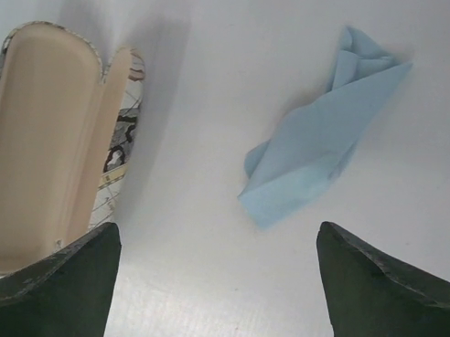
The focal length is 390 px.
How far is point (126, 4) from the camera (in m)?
0.26
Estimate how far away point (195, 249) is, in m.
0.26
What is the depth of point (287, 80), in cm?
24.8
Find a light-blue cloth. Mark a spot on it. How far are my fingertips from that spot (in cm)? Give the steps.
Where the fingertips would meet: at (218, 230), depth ≈ 14.9 cm
Light-blue cloth: at (293, 166), depth ≈ 23.1 cm
Forward = object depth - fingertip depth = 23.1 - 14.9 = 8.2 cm
Right of the fingertips ≈ 4.3 cm
Down from the fingertips ≈ -2.8 cm
Total distance = √(forward² + right² + down²) = √(8.2² + 4.3² + (-2.8)²) = 9.7 cm
